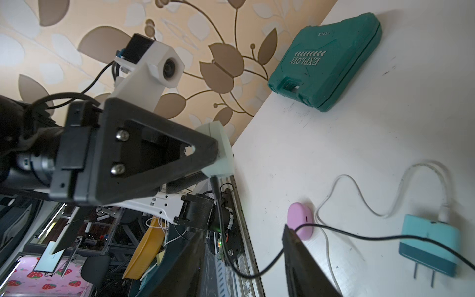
Is the teal charger seen at (x=424, y=253) left or right of the robot hand?
A) right
B) left
A) right
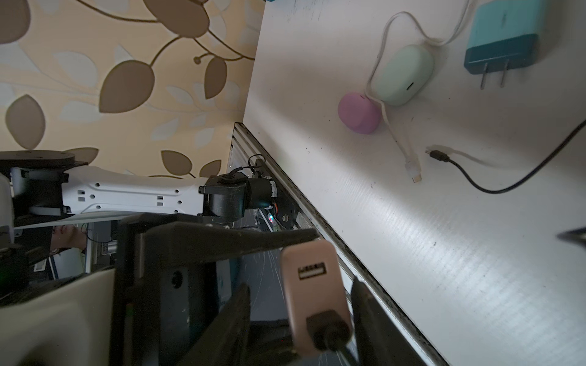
Is the teal wall charger seen at (x=507, y=26) left or right of the robot hand?
A) right
B) left
A) right
